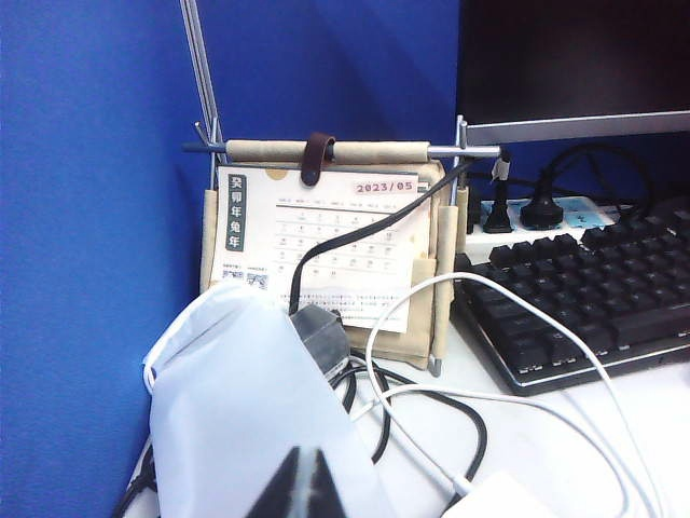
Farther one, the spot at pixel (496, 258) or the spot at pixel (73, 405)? The spot at pixel (496, 258).
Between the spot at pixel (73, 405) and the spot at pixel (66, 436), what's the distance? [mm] 15 millimeters.
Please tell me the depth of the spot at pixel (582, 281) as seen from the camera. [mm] 374 millimeters.
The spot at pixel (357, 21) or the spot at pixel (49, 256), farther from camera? The spot at pixel (357, 21).
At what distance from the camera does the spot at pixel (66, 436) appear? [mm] 236 millimeters.
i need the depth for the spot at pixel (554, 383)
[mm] 327 millimeters.
